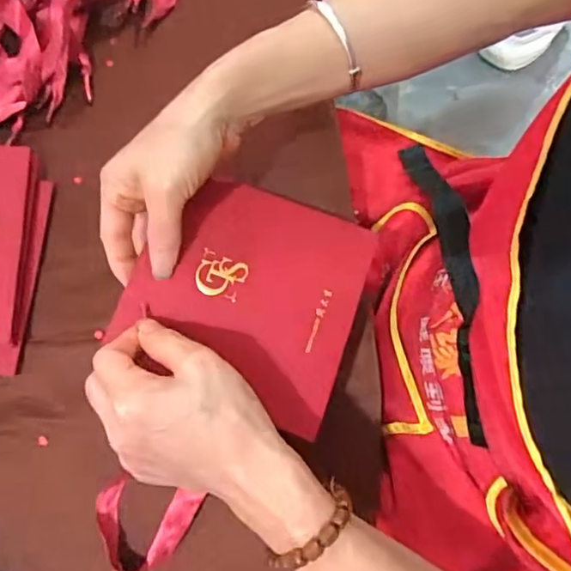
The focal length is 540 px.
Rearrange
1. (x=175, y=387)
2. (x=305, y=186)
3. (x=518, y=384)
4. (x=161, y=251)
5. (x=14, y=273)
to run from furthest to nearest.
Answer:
(x=305, y=186), (x=14, y=273), (x=161, y=251), (x=175, y=387), (x=518, y=384)

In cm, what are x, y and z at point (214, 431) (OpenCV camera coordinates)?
(-3.5, 6.8, 25.7)

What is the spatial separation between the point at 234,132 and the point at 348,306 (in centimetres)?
12.8

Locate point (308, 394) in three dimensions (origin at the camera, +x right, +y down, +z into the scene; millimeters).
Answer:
(11, 63, 328)

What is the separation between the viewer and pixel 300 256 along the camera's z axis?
0.35 m

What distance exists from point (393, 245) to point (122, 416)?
28.8 cm

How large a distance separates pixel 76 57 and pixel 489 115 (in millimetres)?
825

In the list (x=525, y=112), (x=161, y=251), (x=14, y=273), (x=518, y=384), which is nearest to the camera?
(x=518, y=384)

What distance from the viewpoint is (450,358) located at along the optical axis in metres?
0.38

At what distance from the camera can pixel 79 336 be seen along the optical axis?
0.36 m

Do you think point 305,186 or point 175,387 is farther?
point 305,186

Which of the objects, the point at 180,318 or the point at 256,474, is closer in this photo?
the point at 256,474

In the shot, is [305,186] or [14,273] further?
[305,186]

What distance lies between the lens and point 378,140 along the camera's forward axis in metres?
0.58

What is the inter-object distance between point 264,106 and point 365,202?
0.24 metres

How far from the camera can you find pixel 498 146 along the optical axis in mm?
1023

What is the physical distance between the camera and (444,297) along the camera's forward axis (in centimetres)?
40.0

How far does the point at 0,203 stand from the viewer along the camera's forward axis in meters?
0.35

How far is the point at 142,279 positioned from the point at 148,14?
233 millimetres

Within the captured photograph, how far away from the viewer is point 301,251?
1.149 ft

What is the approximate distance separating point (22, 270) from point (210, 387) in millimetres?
180

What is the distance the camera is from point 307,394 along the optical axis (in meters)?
0.33

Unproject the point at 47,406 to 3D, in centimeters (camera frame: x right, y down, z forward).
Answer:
(-16.0, 8.1, 34.8)
